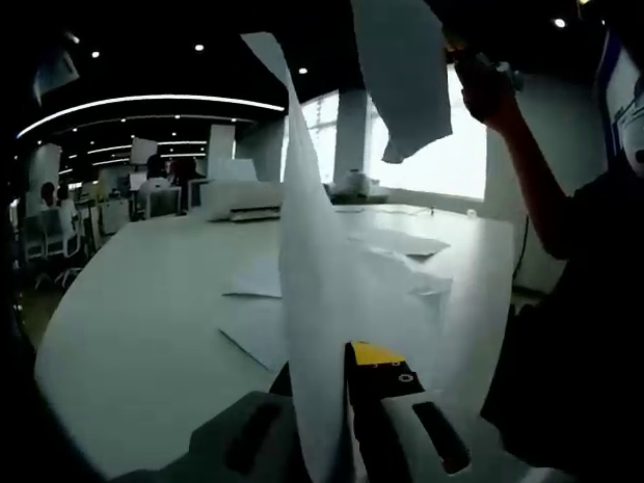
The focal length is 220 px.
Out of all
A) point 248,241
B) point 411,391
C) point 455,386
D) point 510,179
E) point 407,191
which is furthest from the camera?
point 407,191

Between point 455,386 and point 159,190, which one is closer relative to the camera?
point 455,386

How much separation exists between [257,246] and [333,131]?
3.597 meters

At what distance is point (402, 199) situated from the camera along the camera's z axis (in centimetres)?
275.1

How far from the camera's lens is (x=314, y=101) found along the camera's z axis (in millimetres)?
3753

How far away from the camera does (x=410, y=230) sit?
2.453 feet

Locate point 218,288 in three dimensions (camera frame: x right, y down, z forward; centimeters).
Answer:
(-14.4, 6.4, 27.6)

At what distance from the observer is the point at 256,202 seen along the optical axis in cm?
88.8

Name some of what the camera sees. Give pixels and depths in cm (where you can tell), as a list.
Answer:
- single sheet (322,280)
- scattered papers (262,280): 31.2 cm
- bench (145,301)

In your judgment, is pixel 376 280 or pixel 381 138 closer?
pixel 376 280

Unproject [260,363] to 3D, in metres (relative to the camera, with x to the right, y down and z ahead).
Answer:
(-0.052, 0.099, 0.155)

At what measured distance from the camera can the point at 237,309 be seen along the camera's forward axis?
0.232 metres

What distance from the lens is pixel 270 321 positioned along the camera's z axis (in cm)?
21.5

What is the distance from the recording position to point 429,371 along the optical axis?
0.463ft

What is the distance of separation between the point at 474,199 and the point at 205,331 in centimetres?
262.4

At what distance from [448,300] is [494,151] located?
2453 mm

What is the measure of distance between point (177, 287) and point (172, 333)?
114 millimetres

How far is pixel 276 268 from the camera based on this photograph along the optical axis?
360 mm
